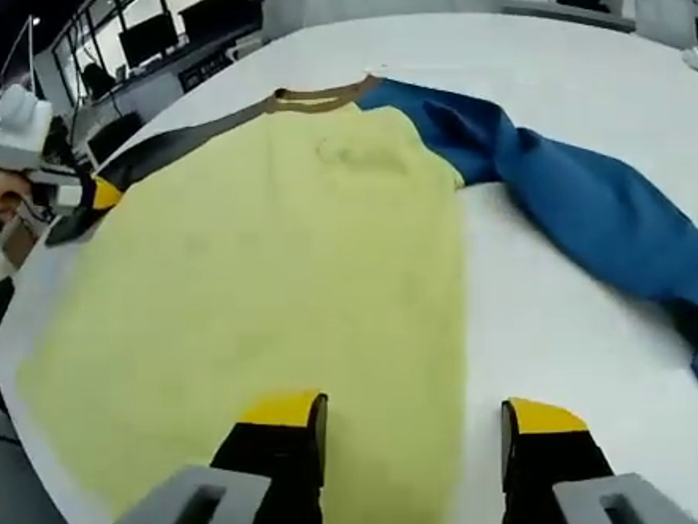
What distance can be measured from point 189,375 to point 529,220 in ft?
0.684

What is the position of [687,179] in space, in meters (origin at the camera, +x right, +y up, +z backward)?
(0.272, 0.066, -0.159)

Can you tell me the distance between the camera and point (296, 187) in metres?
0.232

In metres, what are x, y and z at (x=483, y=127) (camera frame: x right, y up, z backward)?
(0.094, 0.097, -0.212)

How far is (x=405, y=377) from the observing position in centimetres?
13.1

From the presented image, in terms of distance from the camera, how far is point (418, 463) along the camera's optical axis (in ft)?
0.356

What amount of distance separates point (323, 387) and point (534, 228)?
0.142 m

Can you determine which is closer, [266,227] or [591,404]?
[591,404]

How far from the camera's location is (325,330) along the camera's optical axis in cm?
15.3

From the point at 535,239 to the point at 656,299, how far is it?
3.07 inches

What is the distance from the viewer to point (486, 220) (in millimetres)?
182

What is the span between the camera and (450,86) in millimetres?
323

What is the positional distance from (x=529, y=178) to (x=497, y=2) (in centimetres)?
190.7

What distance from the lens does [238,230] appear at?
0.715ft

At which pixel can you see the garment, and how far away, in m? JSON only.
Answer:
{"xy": [277, 262], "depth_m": 0.188}

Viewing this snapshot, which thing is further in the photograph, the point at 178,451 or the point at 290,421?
the point at 178,451

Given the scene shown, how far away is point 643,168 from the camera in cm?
17.8

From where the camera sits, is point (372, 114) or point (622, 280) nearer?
point (622, 280)
